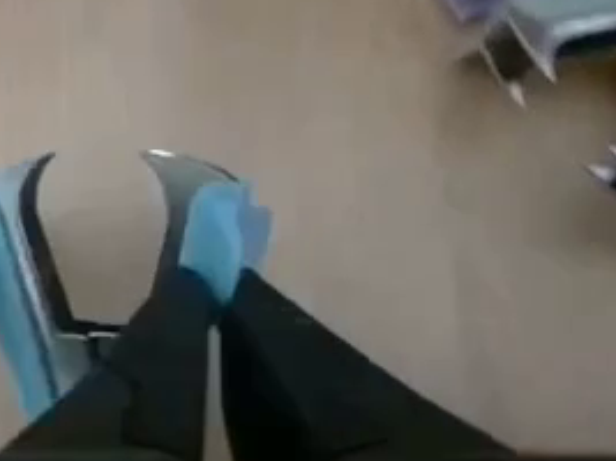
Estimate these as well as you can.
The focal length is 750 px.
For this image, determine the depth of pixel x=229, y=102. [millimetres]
143 millimetres
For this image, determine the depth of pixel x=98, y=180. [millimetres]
136 millimetres
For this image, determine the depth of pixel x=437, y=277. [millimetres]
141 millimetres
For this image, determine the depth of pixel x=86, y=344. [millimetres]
119 millimetres
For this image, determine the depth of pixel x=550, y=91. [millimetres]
152 millimetres
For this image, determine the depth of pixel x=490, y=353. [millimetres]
139 millimetres
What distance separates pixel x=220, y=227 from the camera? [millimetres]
108 millimetres
